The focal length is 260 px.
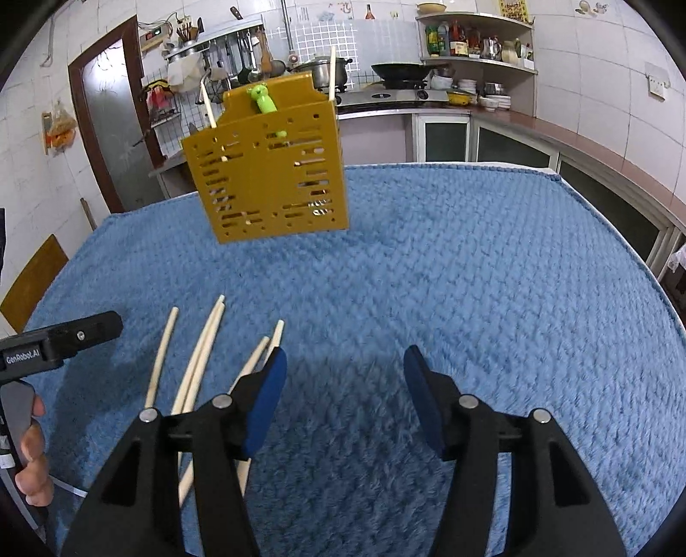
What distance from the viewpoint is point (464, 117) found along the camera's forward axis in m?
1.000

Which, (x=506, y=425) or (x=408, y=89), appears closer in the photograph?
(x=506, y=425)

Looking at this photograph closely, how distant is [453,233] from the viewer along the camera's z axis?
0.242 m

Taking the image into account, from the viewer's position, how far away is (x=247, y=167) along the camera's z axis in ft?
0.724

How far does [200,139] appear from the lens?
7.69 inches

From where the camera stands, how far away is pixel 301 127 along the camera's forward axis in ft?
0.649

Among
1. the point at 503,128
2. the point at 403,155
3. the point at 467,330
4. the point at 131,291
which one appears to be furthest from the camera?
the point at 403,155

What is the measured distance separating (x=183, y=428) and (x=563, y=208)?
44.5cm

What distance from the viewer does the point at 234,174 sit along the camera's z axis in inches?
8.83

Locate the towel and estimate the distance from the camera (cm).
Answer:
(471,279), 19.6 cm

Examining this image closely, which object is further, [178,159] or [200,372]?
[178,159]

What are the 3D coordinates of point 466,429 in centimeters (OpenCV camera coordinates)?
(3.7, 4.4, 6.4)

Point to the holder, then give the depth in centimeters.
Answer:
(269, 171), 22.4 centimeters

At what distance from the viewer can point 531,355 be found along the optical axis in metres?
0.138

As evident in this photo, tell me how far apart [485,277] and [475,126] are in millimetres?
1207

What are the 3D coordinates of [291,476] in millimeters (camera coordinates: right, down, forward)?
(-27, 101, 108)

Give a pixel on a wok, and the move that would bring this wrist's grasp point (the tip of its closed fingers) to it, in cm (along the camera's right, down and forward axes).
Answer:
(401, 71), offset (27.9, -106.5, 83.9)

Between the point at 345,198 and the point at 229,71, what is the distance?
1.469 meters

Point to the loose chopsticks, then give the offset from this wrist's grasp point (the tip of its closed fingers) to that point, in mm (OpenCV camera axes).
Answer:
(201, 355), offset (-103, 17, 35)

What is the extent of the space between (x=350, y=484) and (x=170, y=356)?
161 mm

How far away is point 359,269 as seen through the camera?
0.220m
